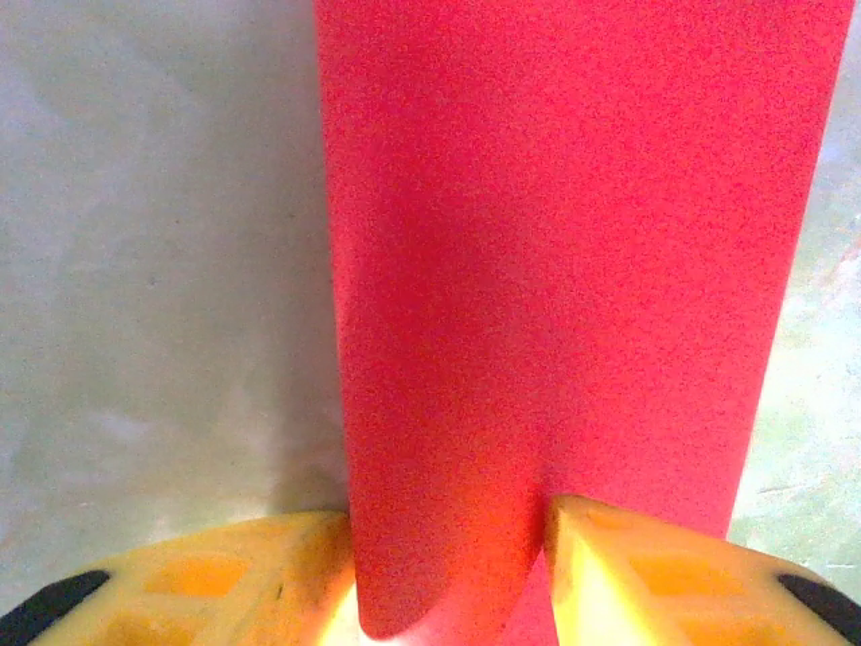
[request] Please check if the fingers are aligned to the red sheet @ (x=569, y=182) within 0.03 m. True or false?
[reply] false
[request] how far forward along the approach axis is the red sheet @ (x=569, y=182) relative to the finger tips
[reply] 1.1 cm more.
